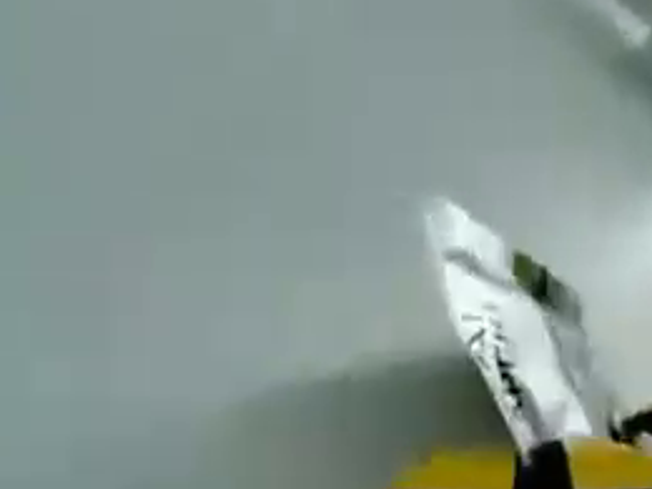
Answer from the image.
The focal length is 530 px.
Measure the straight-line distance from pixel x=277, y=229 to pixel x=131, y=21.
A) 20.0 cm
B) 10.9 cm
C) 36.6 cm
B
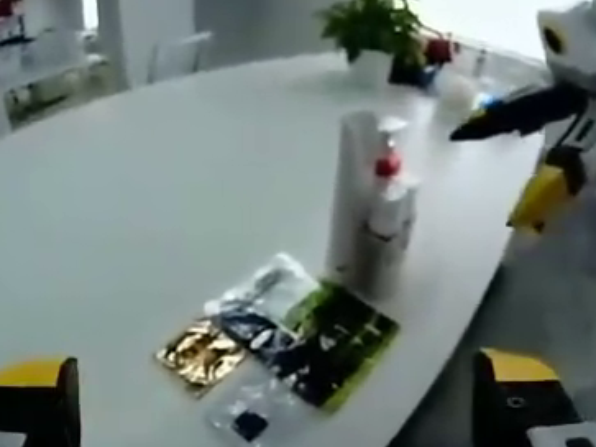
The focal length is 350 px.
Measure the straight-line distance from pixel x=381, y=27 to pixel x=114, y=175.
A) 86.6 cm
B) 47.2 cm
A
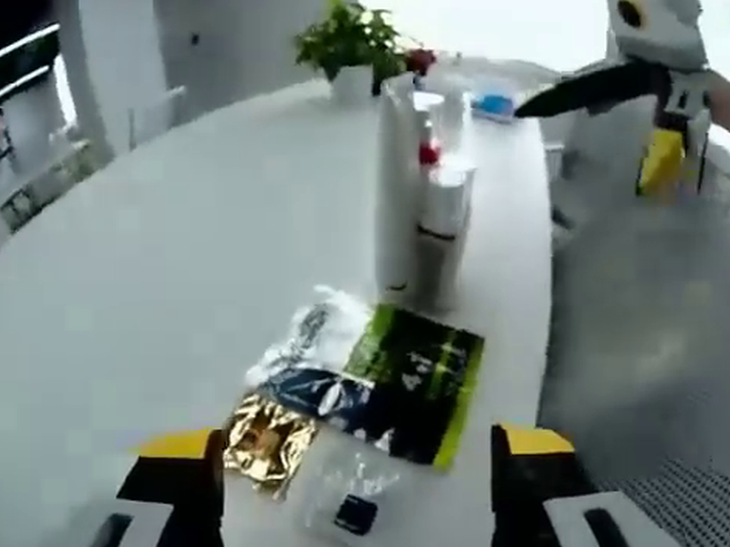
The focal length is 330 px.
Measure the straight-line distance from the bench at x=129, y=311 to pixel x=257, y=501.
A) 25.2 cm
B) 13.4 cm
A
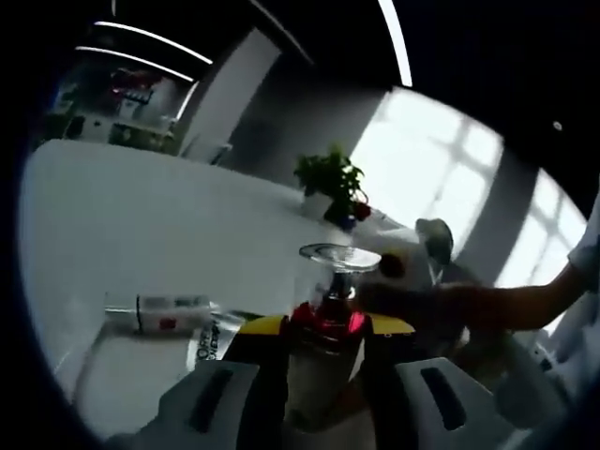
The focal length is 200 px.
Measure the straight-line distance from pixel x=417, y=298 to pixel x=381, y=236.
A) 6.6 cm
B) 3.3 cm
A
